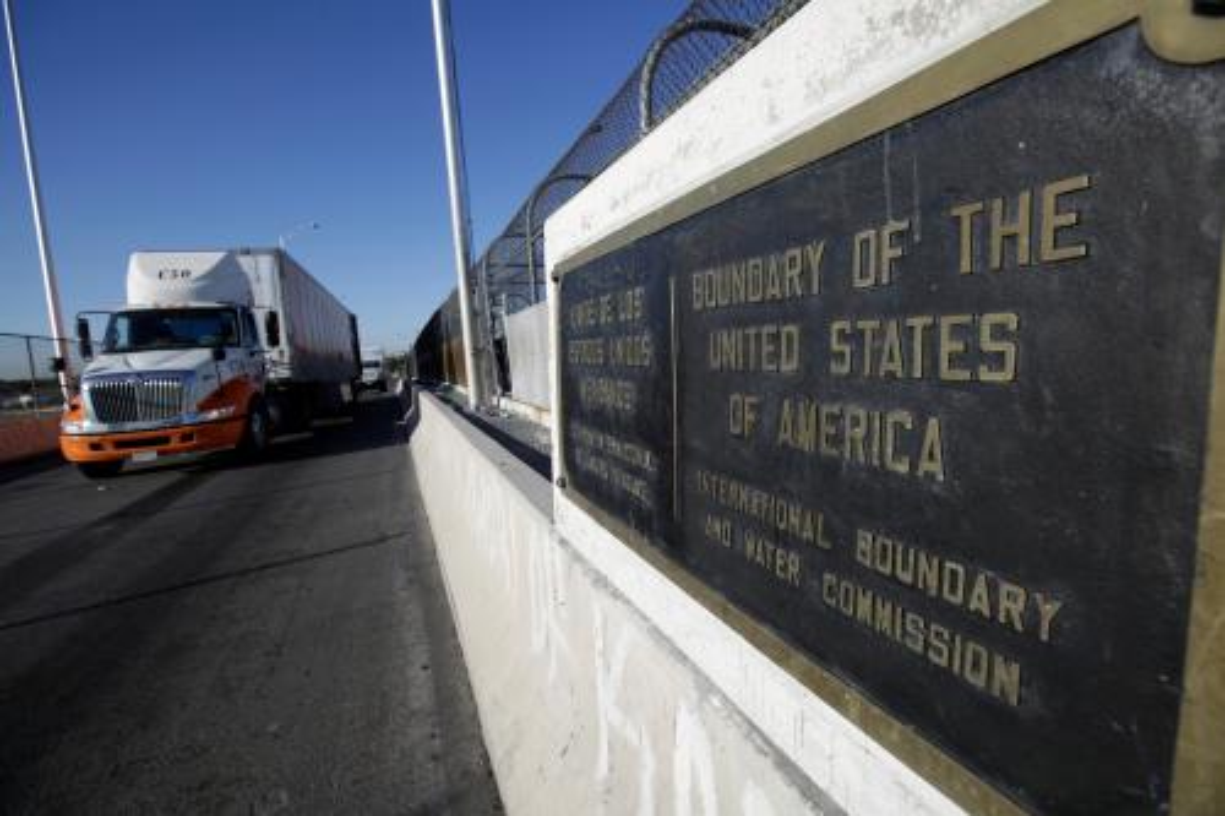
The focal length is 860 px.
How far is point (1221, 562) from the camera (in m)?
2.354
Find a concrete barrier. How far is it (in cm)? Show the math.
Pixel: (576, 660)
Edge pixels: (410, 449), (709, 812)
Apparent size = √((709 − 410)² + (812 − 449)²) = 470 px
Physical size ≈ 194.8 cm
Distance from the camera = focal length × physical size ÷ apparent size = 860 × 194.8 ÷ 470 = 356.4 cm
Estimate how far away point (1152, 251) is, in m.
2.400
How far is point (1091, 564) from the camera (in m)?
2.450
